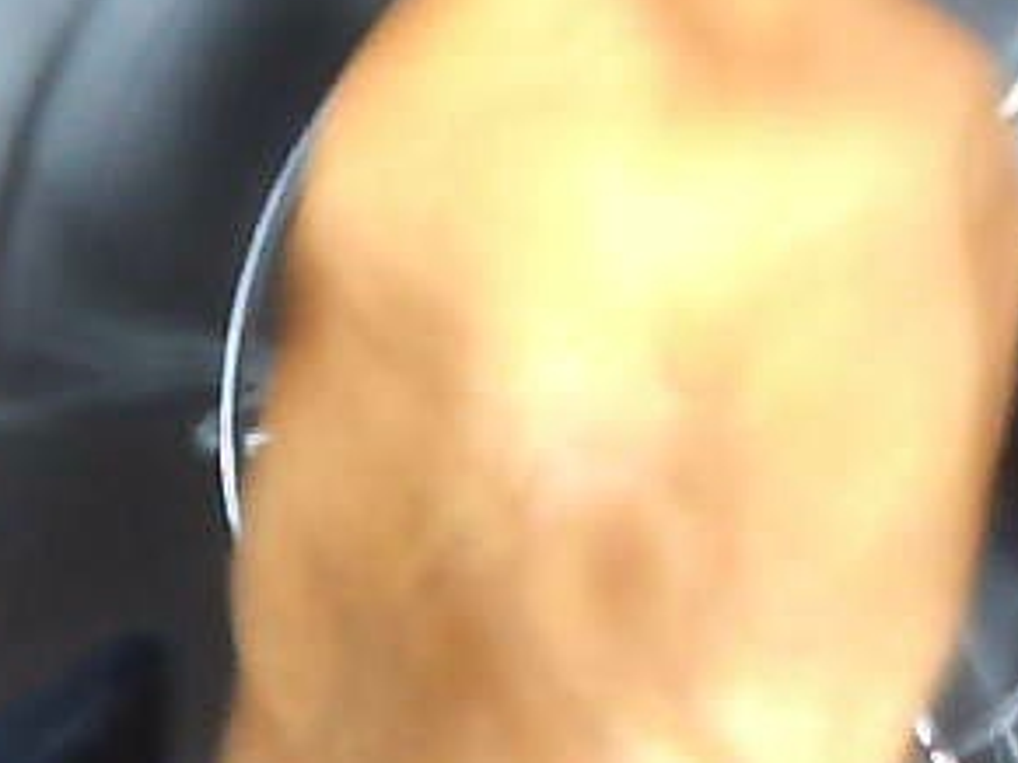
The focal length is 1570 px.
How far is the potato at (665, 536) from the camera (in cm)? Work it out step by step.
Real span: about 4.9 cm
Opposite edges: (248, 470), (970, 585)
Span in the image = sqrt((970 - 248)^2 + (585 - 470)^2) = 731 px
Depth = focal length * real span / span in the image = 1570 * 4.9 / 731 = 10.5 cm
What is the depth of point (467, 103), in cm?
9.7
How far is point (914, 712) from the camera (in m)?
0.102
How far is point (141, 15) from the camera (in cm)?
12.4
